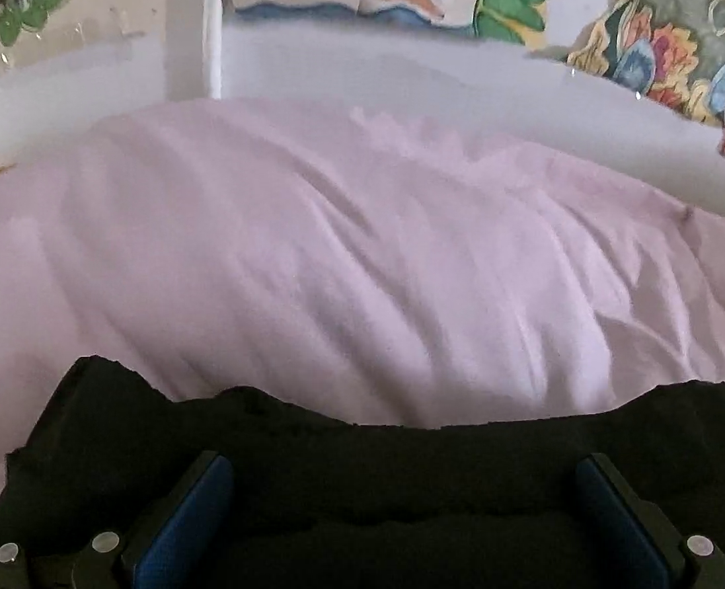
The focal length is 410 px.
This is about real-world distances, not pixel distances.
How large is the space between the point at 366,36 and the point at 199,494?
0.326m

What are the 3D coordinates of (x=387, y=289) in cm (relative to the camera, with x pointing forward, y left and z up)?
(15.3, -0.9, 0.2)

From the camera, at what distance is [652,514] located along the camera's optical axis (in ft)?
0.210

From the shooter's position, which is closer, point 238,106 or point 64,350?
point 64,350

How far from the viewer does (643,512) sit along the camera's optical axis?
2.59 inches

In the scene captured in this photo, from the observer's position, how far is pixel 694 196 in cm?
36.7

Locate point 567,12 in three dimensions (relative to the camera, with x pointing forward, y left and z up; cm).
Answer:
(25.7, -16.9, 25.6)

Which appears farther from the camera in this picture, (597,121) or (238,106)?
(597,121)

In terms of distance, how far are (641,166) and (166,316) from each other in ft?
1.507

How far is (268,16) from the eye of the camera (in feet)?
0.859

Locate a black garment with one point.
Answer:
(462, 460)

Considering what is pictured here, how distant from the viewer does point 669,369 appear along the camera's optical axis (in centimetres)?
18.6

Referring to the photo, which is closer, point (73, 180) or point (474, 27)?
point (73, 180)

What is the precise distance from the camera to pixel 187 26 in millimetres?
260

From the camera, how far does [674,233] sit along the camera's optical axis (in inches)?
10.91

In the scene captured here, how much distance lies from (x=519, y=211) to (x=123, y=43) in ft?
1.161

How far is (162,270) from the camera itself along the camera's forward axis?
133mm

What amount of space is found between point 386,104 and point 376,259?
0.223 m
